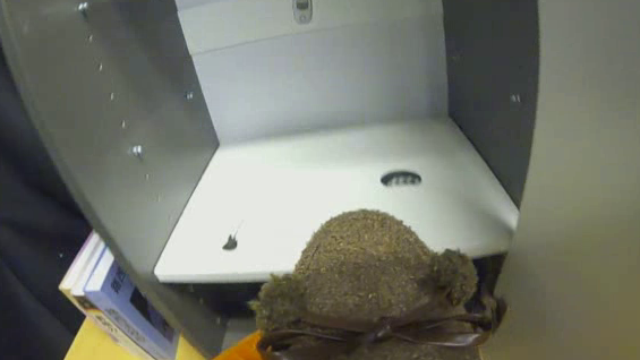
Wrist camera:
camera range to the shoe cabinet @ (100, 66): 26.2cm.
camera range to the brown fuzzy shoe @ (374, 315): 11.9cm.
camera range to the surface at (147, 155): 33.7cm.
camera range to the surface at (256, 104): 52.0cm.
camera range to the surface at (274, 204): 38.8cm.
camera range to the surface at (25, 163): 65.0cm.
